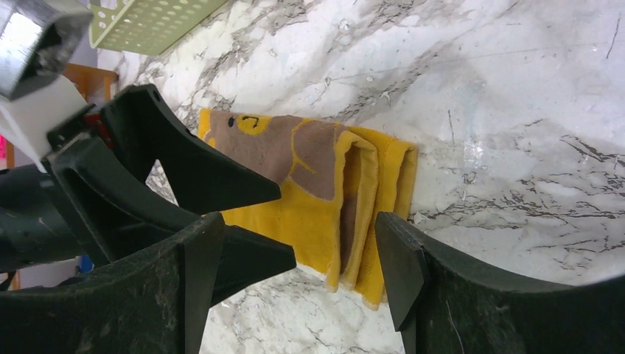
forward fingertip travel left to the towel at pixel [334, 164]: 7.4 cm
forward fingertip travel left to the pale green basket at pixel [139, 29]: 31.5 cm
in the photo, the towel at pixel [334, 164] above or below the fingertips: Above
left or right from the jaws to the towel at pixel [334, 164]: Right
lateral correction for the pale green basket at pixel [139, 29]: 20.7 cm left
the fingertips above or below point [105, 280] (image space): Above
